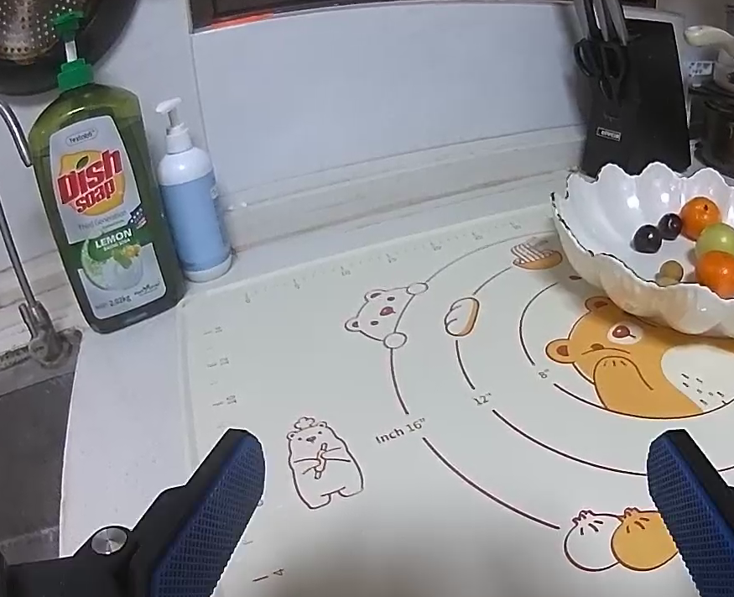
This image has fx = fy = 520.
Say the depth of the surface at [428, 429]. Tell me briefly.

0.317 meters, roughly.

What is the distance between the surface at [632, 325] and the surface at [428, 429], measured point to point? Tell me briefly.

~0.193 meters

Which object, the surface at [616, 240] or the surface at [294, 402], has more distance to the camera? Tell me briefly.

Probably the surface at [616, 240].

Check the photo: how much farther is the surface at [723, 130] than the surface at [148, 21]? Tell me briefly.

Close to 0.181 meters.

